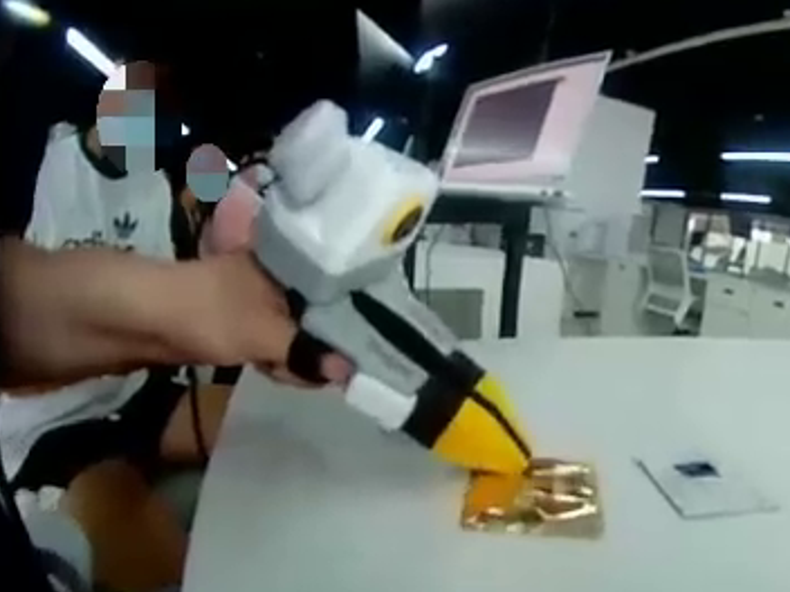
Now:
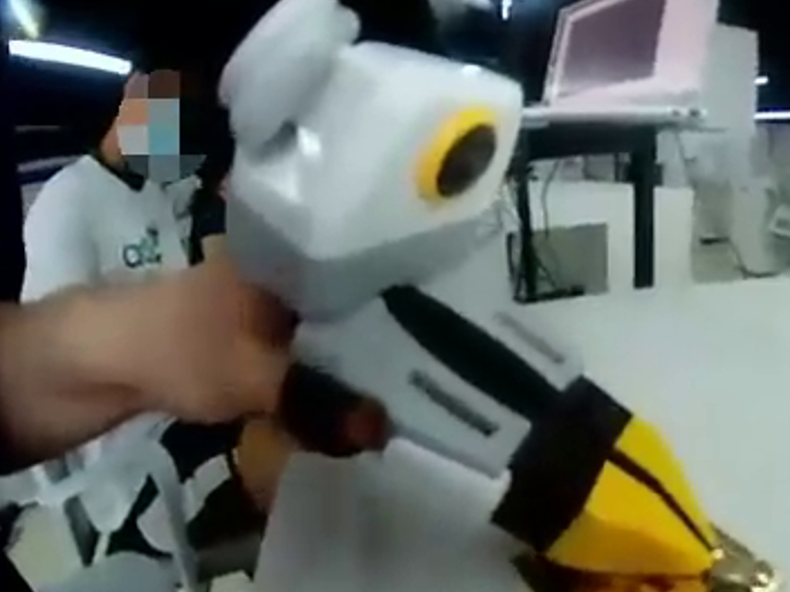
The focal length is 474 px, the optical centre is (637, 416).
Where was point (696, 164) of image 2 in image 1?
[576, 239]
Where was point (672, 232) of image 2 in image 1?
[539, 300]
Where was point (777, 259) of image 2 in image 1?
[647, 331]
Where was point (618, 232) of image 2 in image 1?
[490, 297]
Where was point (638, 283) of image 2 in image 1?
[502, 335]
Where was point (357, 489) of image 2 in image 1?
[279, 440]
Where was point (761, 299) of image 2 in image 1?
[594, 349]
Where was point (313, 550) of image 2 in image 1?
[247, 470]
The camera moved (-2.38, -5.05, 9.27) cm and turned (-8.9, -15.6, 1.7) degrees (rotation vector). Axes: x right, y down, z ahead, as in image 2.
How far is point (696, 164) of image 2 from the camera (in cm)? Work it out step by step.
In image 1: (576, 239)
Lens distortion: too large to triangulate
Depth by eye ≈ 381.6 cm
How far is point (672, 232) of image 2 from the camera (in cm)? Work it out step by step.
In image 1: (539, 300)
Lens distortion: too large to triangulate
Depth by eye ≈ 195.1 cm
